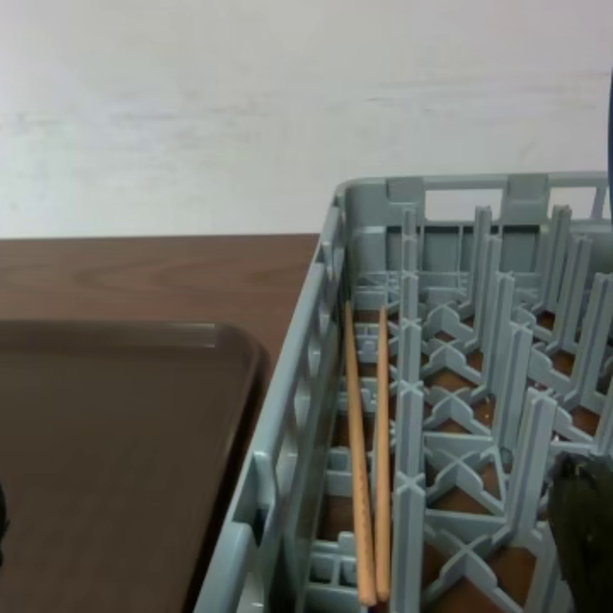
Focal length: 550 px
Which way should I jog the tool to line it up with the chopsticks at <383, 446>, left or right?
right

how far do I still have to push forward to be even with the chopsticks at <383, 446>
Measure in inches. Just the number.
7.1

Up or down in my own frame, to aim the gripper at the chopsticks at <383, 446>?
down

